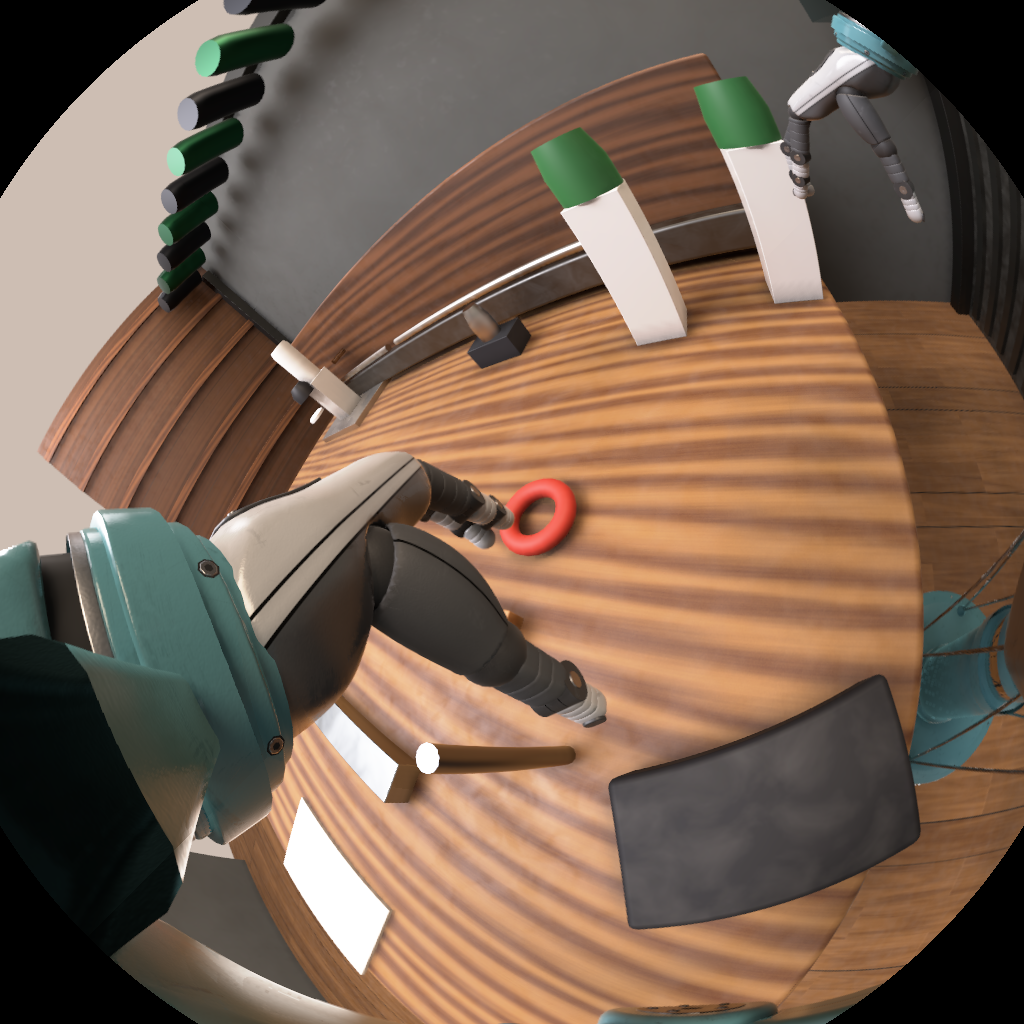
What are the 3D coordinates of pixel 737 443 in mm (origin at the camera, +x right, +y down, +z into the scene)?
(257, -78, 353)

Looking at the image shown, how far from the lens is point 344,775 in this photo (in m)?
0.426

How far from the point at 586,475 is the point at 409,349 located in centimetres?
93.2

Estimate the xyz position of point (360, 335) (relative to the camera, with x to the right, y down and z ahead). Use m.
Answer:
(-0.614, -0.715, 1.260)

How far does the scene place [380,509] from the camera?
3.59 inches

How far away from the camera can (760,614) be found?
0.258 metres

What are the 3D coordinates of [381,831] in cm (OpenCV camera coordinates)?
(-17.9, 43.8, 33.6)

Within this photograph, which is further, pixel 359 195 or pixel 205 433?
pixel 205 433

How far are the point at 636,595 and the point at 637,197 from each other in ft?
2.672

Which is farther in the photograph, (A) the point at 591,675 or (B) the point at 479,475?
(B) the point at 479,475

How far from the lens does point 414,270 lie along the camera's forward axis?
91.9 centimetres

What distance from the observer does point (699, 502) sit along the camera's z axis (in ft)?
1.150

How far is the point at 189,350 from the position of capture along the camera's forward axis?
1608 millimetres

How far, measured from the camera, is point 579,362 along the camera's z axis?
2.028 ft

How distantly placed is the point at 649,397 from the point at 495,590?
341 mm

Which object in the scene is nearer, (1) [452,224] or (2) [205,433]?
(1) [452,224]

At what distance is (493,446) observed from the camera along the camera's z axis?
0.633 metres

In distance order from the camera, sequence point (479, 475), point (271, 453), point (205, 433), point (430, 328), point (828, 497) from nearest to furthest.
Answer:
point (828, 497), point (479, 475), point (430, 328), point (205, 433), point (271, 453)

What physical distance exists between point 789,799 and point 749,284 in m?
0.720

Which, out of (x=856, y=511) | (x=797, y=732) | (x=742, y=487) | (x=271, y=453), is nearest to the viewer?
(x=797, y=732)

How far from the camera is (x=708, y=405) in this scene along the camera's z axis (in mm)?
402

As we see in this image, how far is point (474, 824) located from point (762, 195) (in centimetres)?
85.6

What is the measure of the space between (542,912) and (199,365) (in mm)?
2990
